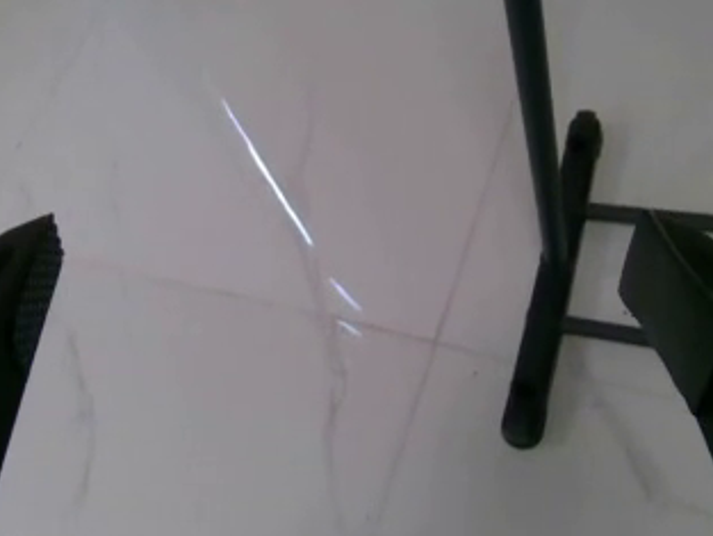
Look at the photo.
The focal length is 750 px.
Estimate how far from the lens the spot at (146, 14) is. Measure in inches. Reply in plain English. The spot at (146, 14) has a depth from the camera of 47.7 inches.
i need the depth for the spot at (431, 30)
Measure in inches. Reply in plain English. The camera is separated from the spot at (431, 30) by 40.5 inches.
What's the distance to the spot at (222, 521) from the camera position? Measure in inches. Reply in plain English. From the viewpoint of this photo, the spot at (222, 521) is 31.0 inches away.
From this vantage point, how far off is the spot at (265, 402)? Measure in inches. Reply in plain English. The spot at (265, 402) has a depth from the camera of 33.0 inches.
Guess how far the spot at (322, 404) is from the lens. Measure in inches. Reply in plain English. As far as I can tell, the spot at (322, 404) is 32.3 inches from the camera.
Distance of the spot at (308, 480) from the lens? Measure in inches. Reply in plain English. The spot at (308, 480) is at a depth of 30.9 inches.
Please tell me the depth of the spot at (664, 404) as seen from the camera. Measure in inches. Reply in plain English. The spot at (664, 404) sits 28.9 inches from the camera.
